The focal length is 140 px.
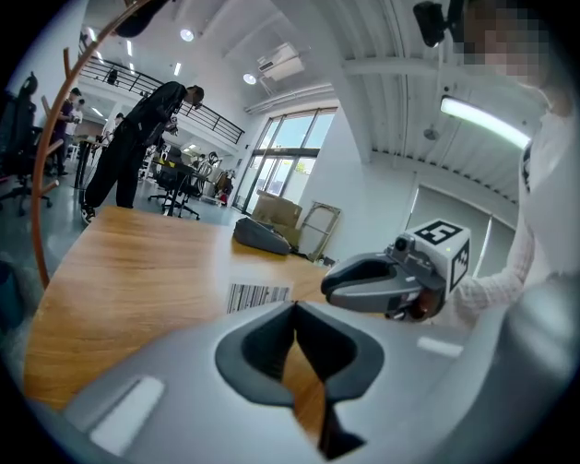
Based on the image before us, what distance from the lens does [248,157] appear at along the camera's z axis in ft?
17.04

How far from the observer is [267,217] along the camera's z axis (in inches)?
111.19

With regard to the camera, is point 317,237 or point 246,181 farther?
point 246,181

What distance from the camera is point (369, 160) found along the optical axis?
99.25 inches

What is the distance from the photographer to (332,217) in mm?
2883

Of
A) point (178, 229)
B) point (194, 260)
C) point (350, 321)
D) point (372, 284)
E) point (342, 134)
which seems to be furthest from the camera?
point (342, 134)

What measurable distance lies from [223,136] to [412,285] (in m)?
7.04

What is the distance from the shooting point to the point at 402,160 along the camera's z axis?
2.15m

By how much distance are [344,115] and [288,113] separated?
2.69m

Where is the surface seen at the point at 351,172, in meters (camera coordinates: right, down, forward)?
(1.365, -1.310, 2.796)

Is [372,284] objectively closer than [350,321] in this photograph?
No

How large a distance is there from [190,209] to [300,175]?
9.813ft

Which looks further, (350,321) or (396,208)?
(396,208)

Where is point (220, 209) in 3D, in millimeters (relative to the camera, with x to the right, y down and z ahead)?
(-2154, -692, 4049)

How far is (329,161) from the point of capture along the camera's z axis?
312.3 centimetres

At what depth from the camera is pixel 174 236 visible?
1.458 feet

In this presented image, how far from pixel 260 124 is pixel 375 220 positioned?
5886 millimetres

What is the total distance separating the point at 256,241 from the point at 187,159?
616.2 cm

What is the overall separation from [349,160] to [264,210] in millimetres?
2254

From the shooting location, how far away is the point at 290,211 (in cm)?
267.7

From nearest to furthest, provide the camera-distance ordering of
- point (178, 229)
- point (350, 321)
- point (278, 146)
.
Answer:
point (350, 321) < point (178, 229) < point (278, 146)

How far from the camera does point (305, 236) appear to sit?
307.8 centimetres

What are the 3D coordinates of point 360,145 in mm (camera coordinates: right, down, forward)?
(1302, -1619, 2183)
